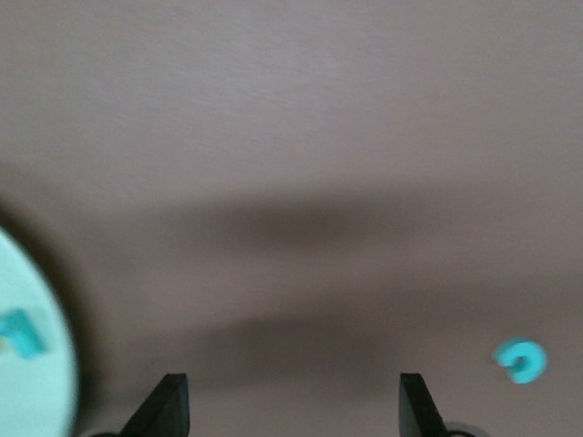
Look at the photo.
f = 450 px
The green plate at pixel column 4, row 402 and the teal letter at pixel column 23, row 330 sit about 1.6 in from each other.
